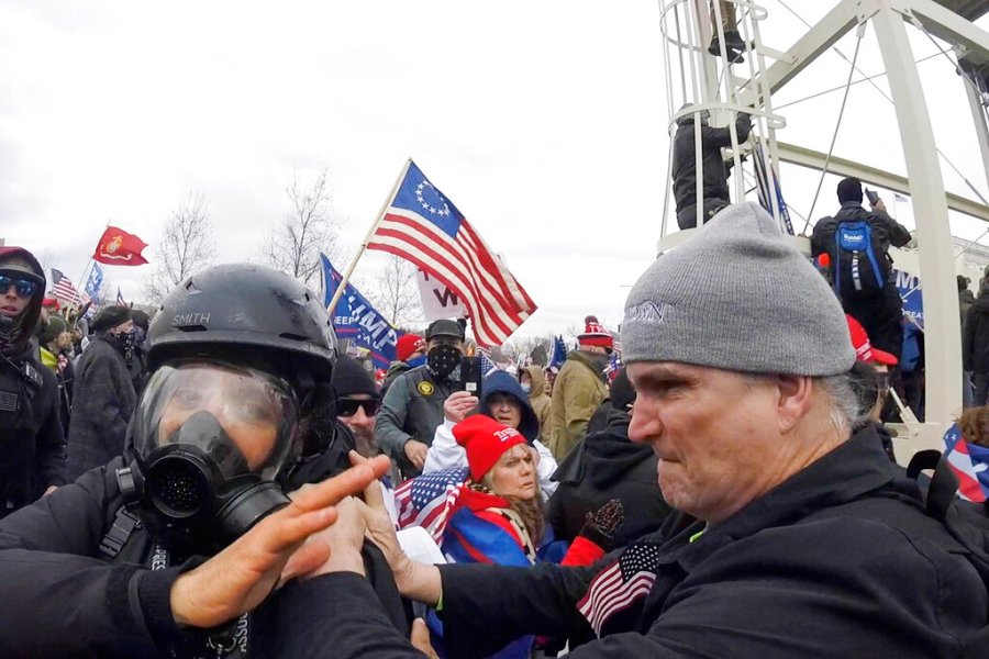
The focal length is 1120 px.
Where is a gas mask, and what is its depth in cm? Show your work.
Pixel: (210, 451)
Opposite edges: (175, 550), (243, 368)
Size in pixels = sqrt((243 - 175)^2 + (550 - 368)^2) = 194 px
Actual size: about 22.2 cm
Distance from the camera = focal length * actual size / size in pixels = 1120 * 22.2 / 194 = 128.2 cm
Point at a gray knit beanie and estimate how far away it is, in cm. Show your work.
Pixel: (736, 303)
Opposite edges: (631, 292), (844, 316)
Size in pixels = sqrt((844 - 631)^2 + (316 - 292)^2) = 214 px
Actual size: about 25.5 cm
Distance from the camera = focal length * actual size / size in pixels = 1120 * 25.5 / 214 = 133.5 cm
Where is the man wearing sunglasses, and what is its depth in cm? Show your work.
Pixel: (357, 403)
Opposite edges: (345, 356), (370, 457)
Size in pixels = sqrt((370 - 345)^2 + (457 - 356)^2) = 104 px
Actual size: about 27.9 cm
Distance from the camera = focal length * actual size / size in pixels = 1120 * 27.9 / 104 = 300.5 cm
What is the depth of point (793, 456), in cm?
132.7
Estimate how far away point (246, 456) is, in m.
1.287
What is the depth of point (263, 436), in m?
1.317
